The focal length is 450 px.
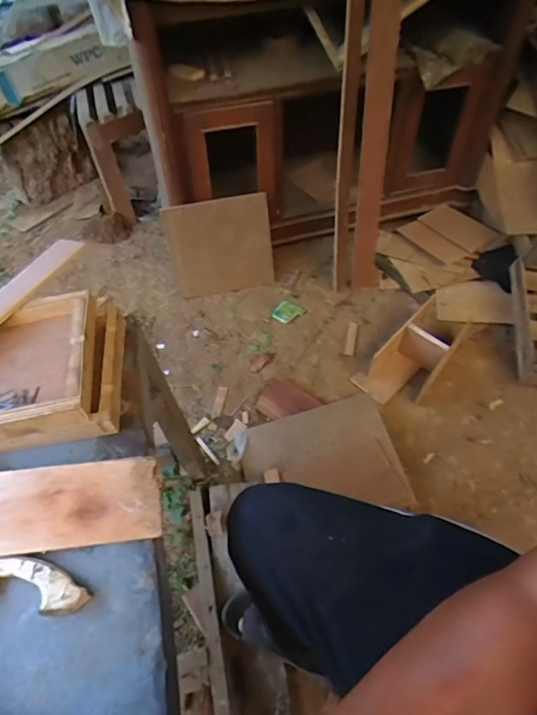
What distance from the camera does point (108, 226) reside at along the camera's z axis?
178.1cm

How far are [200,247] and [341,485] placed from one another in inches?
35.67

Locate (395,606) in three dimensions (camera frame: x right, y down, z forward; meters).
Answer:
(0.138, 0.269, 0.487)

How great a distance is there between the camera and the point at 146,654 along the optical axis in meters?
0.474

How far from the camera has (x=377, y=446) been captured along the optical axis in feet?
3.827

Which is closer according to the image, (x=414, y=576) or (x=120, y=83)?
(x=414, y=576)

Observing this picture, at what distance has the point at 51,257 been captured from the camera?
763mm

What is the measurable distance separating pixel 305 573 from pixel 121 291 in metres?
1.388

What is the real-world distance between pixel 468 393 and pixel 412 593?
920mm

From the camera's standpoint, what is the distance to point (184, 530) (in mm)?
1101

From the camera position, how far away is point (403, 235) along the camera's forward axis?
169.9cm

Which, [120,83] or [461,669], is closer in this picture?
[461,669]

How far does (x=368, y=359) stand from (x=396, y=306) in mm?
243

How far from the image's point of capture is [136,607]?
0.500 metres

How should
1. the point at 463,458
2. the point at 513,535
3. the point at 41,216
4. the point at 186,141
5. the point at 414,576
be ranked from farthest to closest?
the point at 41,216 → the point at 186,141 → the point at 463,458 → the point at 513,535 → the point at 414,576

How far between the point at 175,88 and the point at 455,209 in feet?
3.564

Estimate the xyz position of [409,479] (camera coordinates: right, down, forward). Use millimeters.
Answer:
(355, 306, 1128)

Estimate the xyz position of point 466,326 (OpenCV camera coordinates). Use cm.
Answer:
(61.1, -9.6, 138.4)

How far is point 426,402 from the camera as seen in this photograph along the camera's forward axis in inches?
49.51

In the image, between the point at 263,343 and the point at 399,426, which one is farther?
the point at 263,343

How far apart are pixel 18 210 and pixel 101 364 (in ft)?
5.934

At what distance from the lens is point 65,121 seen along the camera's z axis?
76.00 inches

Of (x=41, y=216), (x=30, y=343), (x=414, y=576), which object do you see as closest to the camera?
(x=414, y=576)
